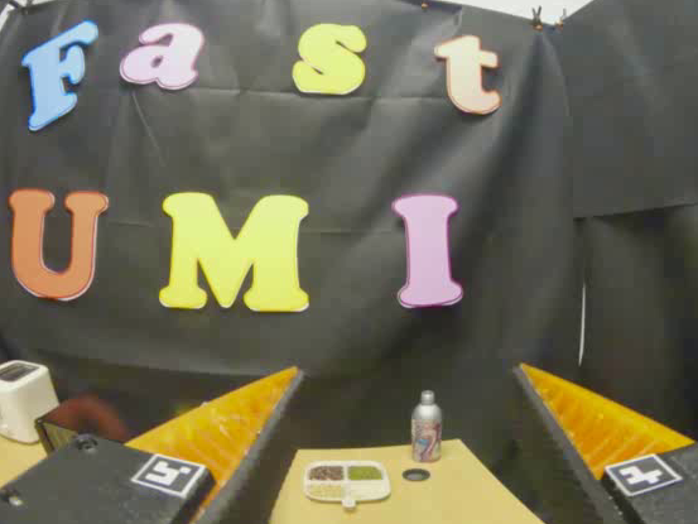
How far does the small bottle at pixel (425,428) lie from the point of view of this shot in cm? A rough figure will do. Leave out the unit.
75
For the log: distance between the small bottle at pixel (425,428) and the compartment dish at pixel (346,480) in cm? A rough figure will do. Leave out the unit.
20
Guess how far the compartment dish at pixel (346,480) is from the lens. (in cm) A rough figure will do. Leave out the unit.
68
The spot at (441,270): how much farther than the spot at (419,452) in cm? A rough figure will do. Leave out the unit.
18
How far does the spot at (259,140) lie from the point of view of this shot in cm? A rough figure will do. Leave out the unit.
95
is the spot at (80,346) nearer to camera compared to the spot at (579,82)
(Y/N)
Y
